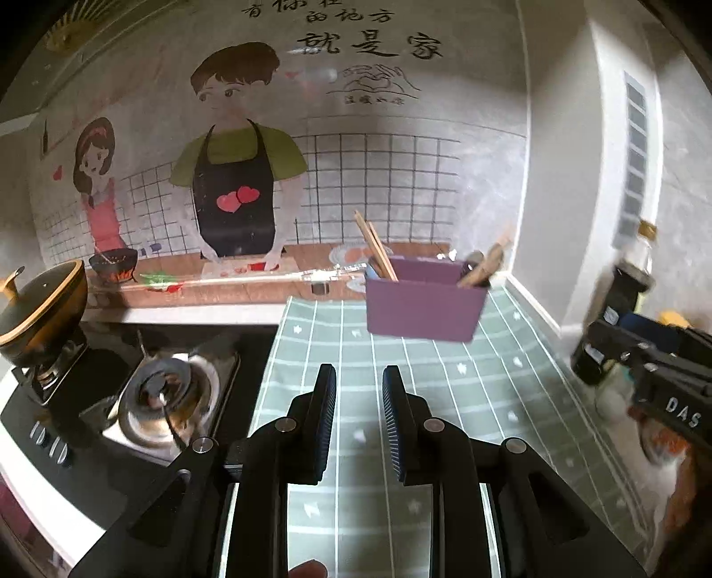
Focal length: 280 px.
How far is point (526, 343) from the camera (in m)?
0.395
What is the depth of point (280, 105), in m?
0.351
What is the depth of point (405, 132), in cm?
38.4
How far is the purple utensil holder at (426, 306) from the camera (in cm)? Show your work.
Actual span ≈ 17.9 cm
Opposite edges: (366, 293), (484, 303)
Apparent span = √((484 - 366)² + (303 - 293)²) = 118 px
Distance = focal length · actual span / apparent span = 280 · 17.9 / 118 = 42.5 cm
